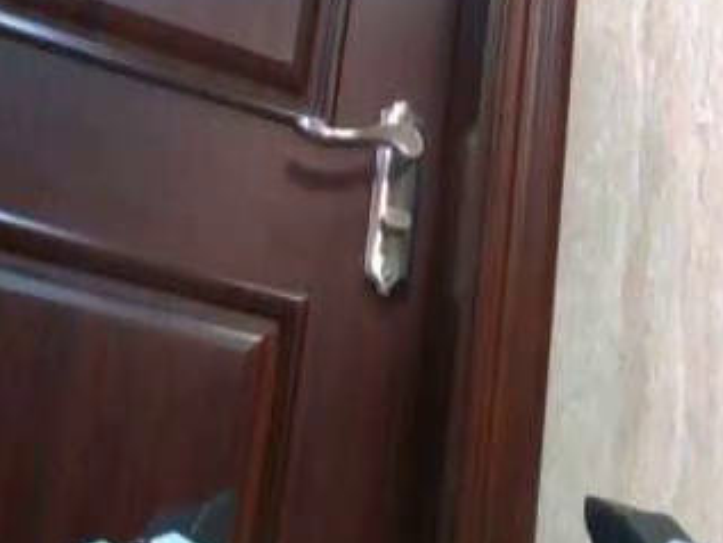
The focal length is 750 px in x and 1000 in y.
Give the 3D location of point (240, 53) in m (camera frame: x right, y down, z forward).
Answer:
(-0.114, -0.154, 0.699)

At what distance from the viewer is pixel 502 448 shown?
57.8 cm

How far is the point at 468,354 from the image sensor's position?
604 millimetres

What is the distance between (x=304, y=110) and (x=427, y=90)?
0.125m

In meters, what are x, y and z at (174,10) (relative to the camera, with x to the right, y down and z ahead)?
(-0.174, -0.183, 0.691)

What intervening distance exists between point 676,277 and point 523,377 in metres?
0.171

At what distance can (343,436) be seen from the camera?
665 millimetres

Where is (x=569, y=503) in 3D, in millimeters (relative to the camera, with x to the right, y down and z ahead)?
(168, 140, 596)

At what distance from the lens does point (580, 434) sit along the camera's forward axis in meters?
0.608

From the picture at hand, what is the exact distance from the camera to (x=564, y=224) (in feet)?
2.083

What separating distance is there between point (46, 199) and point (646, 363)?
0.526 m

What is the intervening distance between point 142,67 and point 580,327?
0.426m

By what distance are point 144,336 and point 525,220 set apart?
333 mm

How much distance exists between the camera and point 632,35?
2.229ft

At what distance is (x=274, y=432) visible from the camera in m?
0.653

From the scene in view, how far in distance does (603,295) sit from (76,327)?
45.0 cm

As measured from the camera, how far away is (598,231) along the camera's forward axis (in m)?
0.640

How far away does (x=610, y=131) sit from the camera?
659mm
